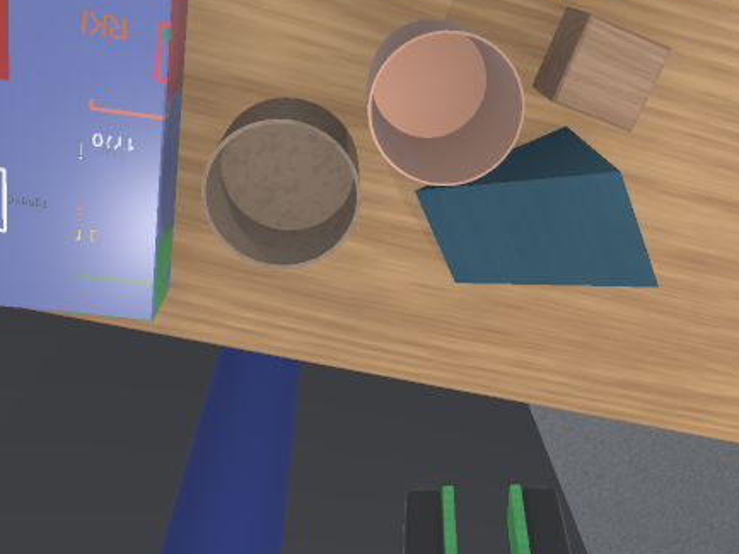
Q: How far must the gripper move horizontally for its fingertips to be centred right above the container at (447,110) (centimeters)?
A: 4.3 cm
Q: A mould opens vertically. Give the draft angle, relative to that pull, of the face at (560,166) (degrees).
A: 0°
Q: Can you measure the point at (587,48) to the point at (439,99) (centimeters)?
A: 7.0 cm
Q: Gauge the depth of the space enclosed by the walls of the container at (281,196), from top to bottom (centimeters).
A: 4.0 cm
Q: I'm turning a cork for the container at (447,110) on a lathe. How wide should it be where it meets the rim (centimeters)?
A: 5.6 cm
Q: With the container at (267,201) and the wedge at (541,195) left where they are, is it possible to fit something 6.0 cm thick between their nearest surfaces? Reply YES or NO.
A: NO
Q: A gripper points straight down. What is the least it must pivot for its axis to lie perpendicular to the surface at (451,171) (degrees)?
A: 89°
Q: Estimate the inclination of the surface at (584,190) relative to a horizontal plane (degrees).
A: 44°
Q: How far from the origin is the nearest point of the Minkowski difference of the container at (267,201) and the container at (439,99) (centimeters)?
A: 1.4 cm
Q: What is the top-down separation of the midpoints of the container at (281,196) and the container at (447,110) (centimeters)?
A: 7.4 cm
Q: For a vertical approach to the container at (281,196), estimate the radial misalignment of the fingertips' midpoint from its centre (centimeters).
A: 5.0 cm
